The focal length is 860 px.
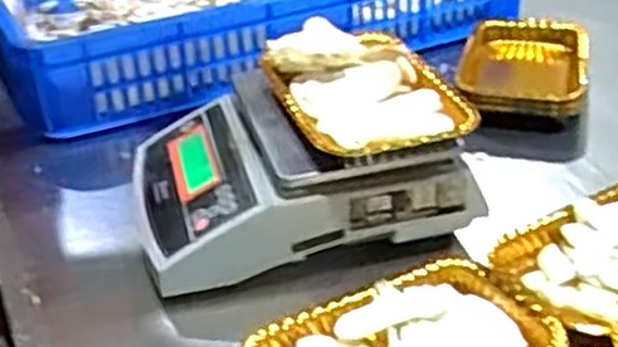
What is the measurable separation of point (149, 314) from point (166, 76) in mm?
323

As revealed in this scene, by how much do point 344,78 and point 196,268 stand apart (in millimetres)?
190

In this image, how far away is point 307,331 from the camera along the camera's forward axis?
565 millimetres

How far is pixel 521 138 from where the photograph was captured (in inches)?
31.86

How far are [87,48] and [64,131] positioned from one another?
0.281ft

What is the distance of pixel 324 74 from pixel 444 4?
1.255 feet

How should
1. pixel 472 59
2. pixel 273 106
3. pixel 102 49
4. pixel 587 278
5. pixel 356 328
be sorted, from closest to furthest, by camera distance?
pixel 356 328, pixel 587 278, pixel 273 106, pixel 102 49, pixel 472 59

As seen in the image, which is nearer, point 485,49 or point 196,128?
point 196,128

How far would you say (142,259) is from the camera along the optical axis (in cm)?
64.8

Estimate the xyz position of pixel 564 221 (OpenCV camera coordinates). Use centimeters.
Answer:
(19.7, 3.7, 65.5)

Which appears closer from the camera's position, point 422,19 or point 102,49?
point 102,49

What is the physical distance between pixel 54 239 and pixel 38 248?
1.5 cm

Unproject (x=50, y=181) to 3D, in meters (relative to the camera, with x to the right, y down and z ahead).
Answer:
(-0.230, 0.007, 0.773)

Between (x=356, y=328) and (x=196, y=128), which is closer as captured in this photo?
(x=356, y=328)

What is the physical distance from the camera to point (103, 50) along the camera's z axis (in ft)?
2.678

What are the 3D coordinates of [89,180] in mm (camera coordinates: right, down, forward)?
(-195, 6, 773)

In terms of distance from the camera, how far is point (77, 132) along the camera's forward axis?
83.5 cm

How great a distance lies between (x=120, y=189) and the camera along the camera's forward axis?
0.748m

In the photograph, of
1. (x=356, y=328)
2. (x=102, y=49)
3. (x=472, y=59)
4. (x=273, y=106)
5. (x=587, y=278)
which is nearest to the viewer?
(x=356, y=328)

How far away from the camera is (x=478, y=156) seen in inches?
31.20

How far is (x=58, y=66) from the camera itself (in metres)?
0.797

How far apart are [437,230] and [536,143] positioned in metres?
0.210

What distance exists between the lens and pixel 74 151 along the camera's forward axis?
0.823 meters
